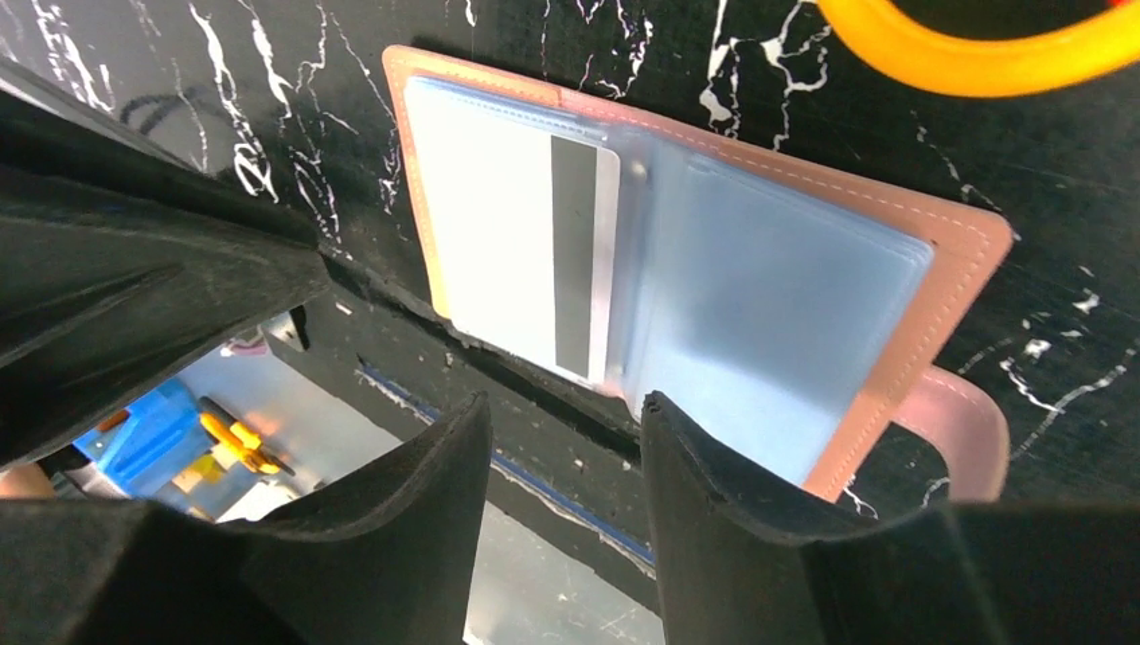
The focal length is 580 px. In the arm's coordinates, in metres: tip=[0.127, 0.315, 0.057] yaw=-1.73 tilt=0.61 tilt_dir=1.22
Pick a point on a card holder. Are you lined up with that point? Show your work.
Card holder: pixel (773, 294)
Going straight down, the gripper lands at: (633, 322)
Gap right in the picture ≈ 0.035 m
Gap up in the picture ≈ 0.027 m
Picture right, in the arm's axes = (cos(yaw), sin(yaw)) = (cos(-1.73), sin(-1.73)) = (-0.159, -0.987)
Picture up, in the arm's axes = (-sin(yaw), cos(yaw)) = (0.987, -0.159)
Move = gap right · picture right + gap up · picture up = 0.035 · (-0.159, -0.987) + 0.027 · (0.987, -0.159) = (0.021, -0.039) m
Goal = tip + move = (0.127, 0.315) + (0.021, -0.039) = (0.148, 0.276) m
Distance to move = √(0.021² + (-0.039)²) = 0.044 m
Lined up (within 0.02 m)? 0.044 ≥ 0.02, so no
